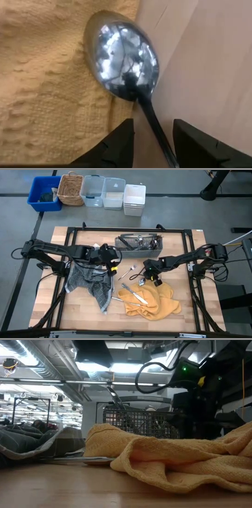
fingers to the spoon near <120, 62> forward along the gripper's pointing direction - 7 millimetres.
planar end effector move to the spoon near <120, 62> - Left by 19 millimetres / up by 38 millimetres.
